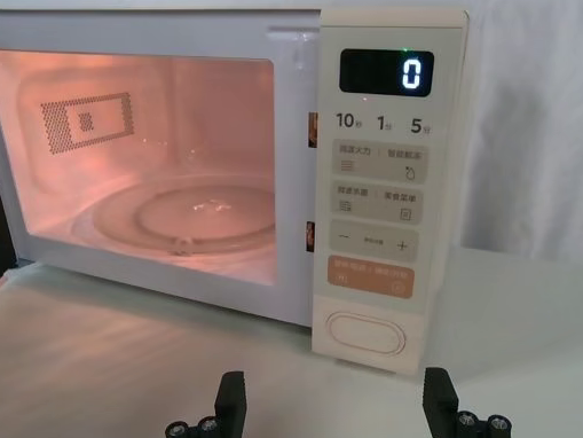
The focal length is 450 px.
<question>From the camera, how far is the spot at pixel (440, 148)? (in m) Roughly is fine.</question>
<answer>0.26 meters</answer>
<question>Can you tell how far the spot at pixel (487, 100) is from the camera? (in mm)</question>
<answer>570 millimeters</answer>
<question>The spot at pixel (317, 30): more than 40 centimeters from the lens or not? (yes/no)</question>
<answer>no</answer>
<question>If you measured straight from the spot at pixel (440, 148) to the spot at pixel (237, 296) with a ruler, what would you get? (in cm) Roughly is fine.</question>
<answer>22 centimeters</answer>
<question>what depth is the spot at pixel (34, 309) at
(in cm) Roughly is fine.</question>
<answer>42 centimeters</answer>
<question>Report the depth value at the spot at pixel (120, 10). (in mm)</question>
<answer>306 millimeters</answer>
